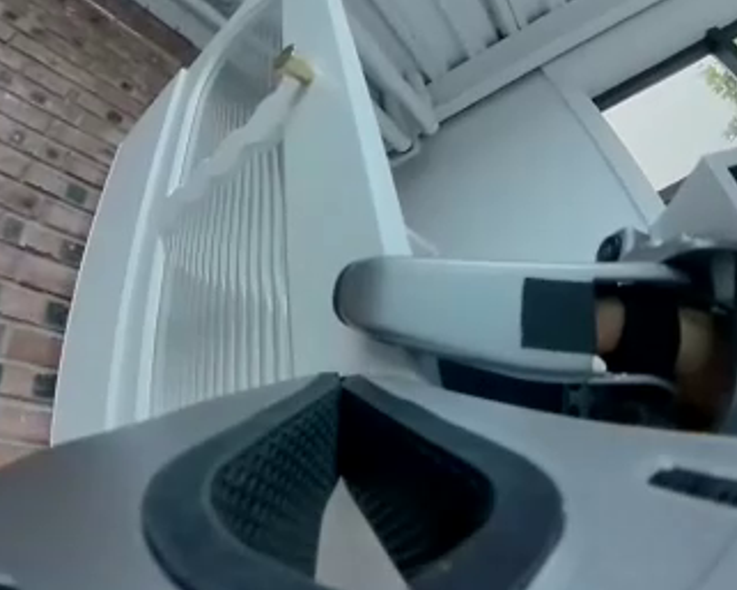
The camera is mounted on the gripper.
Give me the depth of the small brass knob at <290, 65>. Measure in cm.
roughly 16 centimeters
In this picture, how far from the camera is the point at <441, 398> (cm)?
roughly 10 centimeters
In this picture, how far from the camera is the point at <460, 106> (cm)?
roughly 159 centimeters
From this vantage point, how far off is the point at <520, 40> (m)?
roughly 1.37 meters
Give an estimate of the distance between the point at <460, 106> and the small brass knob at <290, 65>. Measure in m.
roughly 1.74 meters
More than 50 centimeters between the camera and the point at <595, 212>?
yes
